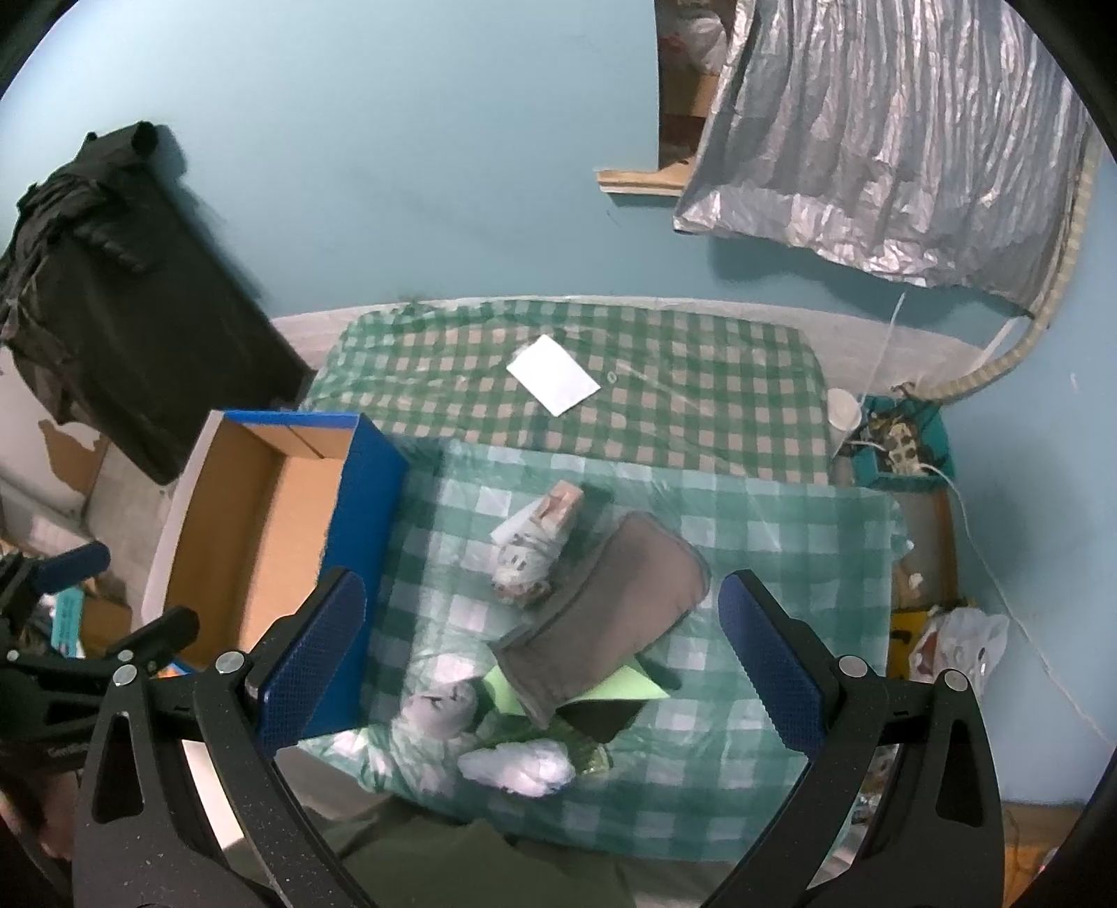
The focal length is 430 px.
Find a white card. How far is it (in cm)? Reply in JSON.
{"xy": [555, 374], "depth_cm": 88.0}
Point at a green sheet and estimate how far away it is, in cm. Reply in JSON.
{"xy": [627, 689], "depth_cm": 30.3}
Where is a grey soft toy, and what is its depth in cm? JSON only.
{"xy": [440, 706], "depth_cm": 31.2}
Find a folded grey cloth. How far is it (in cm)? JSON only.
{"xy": [607, 615], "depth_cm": 32.8}
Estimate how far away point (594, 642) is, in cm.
31.0
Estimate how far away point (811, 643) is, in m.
0.07
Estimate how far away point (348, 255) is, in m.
0.86
